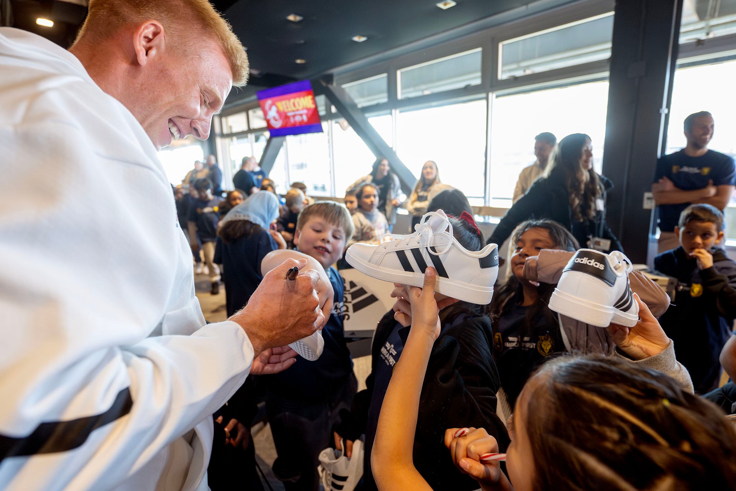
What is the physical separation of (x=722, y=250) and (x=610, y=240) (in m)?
0.60

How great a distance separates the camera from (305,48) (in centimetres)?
619

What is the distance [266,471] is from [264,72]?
763 cm

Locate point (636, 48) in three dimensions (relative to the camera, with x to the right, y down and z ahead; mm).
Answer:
(2707, -1989, 3564)

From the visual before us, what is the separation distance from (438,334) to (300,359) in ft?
3.27

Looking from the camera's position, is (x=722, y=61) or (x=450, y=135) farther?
(x=450, y=135)

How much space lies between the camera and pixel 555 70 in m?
4.70

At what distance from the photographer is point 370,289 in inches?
103

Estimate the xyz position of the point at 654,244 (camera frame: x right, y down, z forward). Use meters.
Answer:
(3.04, -0.01, 3.80)

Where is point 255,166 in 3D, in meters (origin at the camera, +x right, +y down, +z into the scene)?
(-2.30, -1.64, 7.55)

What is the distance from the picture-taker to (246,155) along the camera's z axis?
12472 mm

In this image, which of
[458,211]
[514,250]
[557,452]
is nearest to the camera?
[557,452]

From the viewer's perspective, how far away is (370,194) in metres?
4.01

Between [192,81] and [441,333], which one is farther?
[441,333]

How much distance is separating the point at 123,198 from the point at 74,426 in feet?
1.07

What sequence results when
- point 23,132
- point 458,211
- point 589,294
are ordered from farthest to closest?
point 458,211 > point 589,294 > point 23,132

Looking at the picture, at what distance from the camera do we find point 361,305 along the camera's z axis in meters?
2.62

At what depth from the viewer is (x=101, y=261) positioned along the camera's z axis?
548 millimetres

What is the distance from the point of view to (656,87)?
3.49 m

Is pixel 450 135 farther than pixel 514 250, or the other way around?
pixel 450 135

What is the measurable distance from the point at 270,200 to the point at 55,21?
5474 millimetres

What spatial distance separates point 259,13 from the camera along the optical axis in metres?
4.75

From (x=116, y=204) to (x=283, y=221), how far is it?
149 inches
